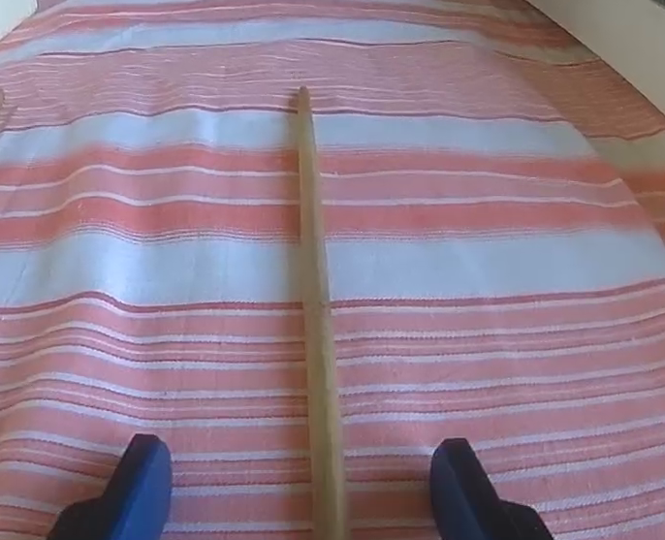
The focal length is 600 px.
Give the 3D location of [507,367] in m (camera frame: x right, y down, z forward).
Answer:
(0.044, 0.024, 0.145)

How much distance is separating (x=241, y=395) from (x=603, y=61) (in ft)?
0.970

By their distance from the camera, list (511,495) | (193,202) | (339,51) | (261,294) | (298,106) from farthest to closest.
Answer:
(339,51) > (298,106) > (193,202) > (261,294) > (511,495)

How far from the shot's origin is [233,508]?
0.372 feet

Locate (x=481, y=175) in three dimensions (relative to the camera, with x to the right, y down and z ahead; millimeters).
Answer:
(54, -34, 210)

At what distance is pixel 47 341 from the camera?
141 millimetres

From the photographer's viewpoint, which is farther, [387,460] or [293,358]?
[293,358]

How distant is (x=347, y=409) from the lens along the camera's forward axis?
0.134m

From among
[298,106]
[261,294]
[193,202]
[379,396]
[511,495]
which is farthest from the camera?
[298,106]

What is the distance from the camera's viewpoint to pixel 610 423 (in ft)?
0.432

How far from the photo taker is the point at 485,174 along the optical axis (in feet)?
0.693

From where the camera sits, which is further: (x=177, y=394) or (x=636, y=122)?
(x=636, y=122)

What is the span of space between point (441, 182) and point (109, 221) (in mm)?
113

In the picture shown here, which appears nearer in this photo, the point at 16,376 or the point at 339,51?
the point at 16,376

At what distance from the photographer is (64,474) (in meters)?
0.112

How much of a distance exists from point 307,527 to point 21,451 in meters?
0.065

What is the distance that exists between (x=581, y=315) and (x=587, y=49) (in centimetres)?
24.4

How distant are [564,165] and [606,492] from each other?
0.141 metres

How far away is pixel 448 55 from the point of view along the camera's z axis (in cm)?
29.6

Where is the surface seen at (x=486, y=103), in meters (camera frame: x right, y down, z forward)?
(0.070, -0.075, 0.256)

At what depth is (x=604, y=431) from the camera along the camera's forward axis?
13.0 cm

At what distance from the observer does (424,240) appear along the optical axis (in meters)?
0.181

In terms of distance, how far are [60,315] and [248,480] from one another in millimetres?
70
